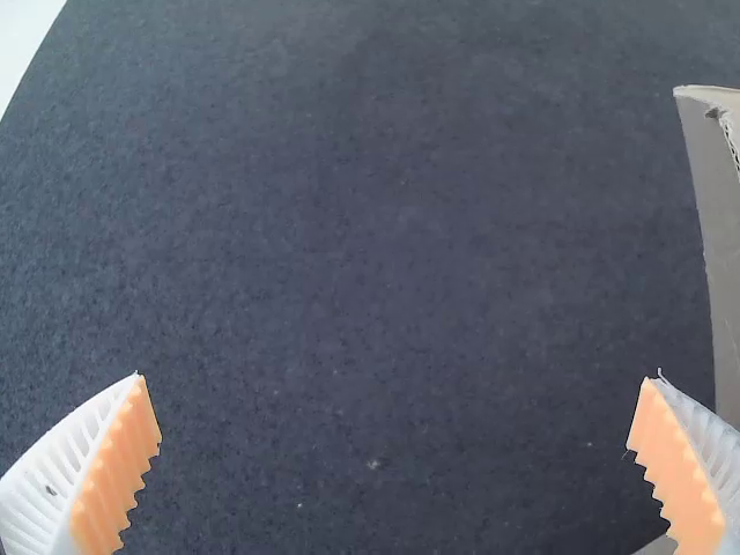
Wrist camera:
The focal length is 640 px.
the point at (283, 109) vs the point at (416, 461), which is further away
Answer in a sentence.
It would be the point at (283, 109).
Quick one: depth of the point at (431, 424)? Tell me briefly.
Somewhere near 272mm.
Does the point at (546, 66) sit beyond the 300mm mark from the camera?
yes
